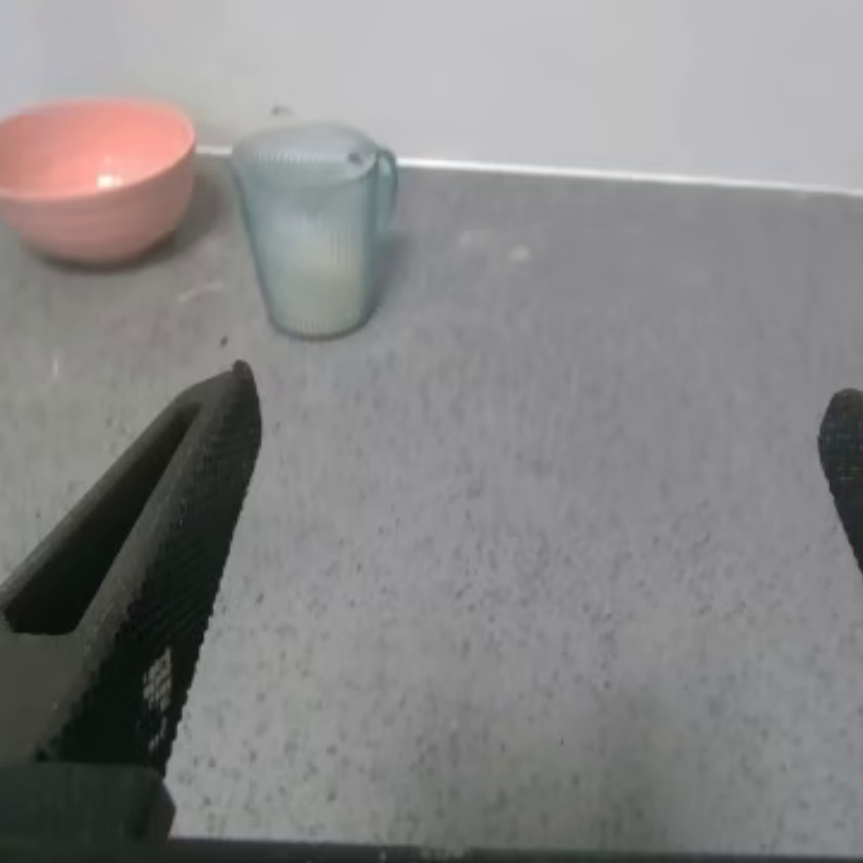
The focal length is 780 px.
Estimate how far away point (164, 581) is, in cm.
8.5
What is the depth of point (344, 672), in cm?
34.0
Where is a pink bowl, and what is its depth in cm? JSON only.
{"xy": [77, 166], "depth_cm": 56.3}
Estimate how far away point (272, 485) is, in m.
0.413
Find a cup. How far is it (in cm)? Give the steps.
Location: (284, 166)
Endpoints: (314, 125), (314, 336)
Apparent size = 336 - 125 = 211 px
Actual size ≈ 12.9 cm
Depth = focal length · actual size / apparent size = 780 · 12.9 / 211 = 47.7 cm
